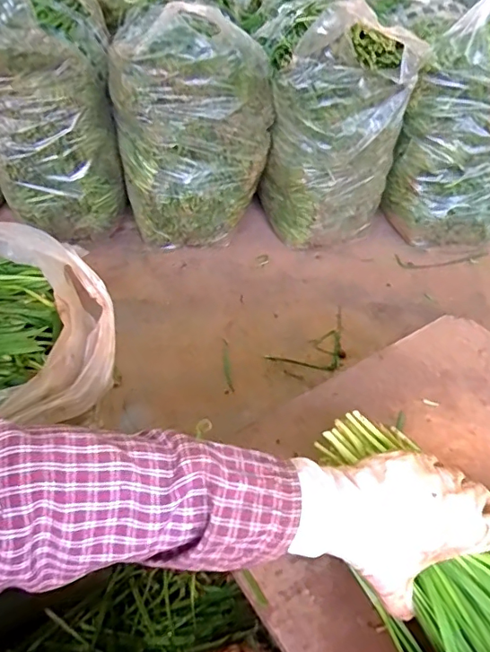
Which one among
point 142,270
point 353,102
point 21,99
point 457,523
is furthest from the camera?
point 142,270

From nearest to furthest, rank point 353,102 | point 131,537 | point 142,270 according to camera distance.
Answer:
point 131,537 < point 353,102 < point 142,270

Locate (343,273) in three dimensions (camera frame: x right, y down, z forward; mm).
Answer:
(237, -130, 1258)

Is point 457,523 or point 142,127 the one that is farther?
point 142,127

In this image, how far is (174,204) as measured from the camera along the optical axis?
1161mm

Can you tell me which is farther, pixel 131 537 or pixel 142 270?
pixel 142 270

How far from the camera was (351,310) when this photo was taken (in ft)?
3.851

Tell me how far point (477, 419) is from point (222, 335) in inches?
24.21

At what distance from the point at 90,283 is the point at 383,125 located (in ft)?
2.780

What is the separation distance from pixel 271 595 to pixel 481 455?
250mm

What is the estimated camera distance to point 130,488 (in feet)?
0.973

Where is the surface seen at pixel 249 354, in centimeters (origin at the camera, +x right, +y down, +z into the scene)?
(0.8, 5.9, 105.8)

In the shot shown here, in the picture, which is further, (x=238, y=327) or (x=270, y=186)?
(x=270, y=186)

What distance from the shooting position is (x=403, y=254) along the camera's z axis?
1.331 meters

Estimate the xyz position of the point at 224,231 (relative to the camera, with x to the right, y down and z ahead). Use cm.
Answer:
(-5.2, -23.5, 125.3)

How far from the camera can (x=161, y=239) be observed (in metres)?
1.238

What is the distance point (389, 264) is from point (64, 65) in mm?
874

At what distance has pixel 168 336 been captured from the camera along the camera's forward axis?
1.068 meters

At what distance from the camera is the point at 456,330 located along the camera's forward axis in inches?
25.08

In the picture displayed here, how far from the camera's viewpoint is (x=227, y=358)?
3.421ft

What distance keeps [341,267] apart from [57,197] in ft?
2.294

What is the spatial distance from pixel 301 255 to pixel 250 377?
1.376 ft

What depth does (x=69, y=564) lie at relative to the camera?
301 mm
